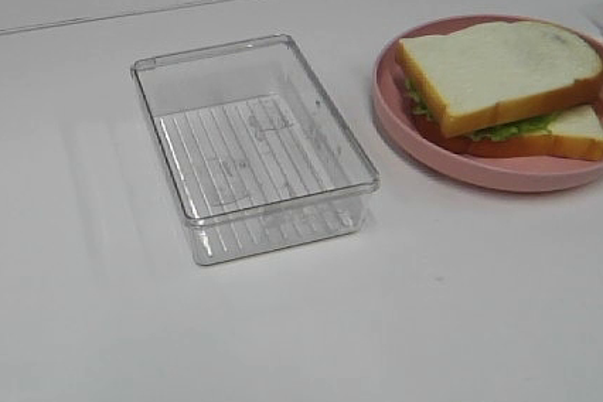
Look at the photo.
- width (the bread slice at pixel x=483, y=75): 138mm
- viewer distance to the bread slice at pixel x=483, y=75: 523mm
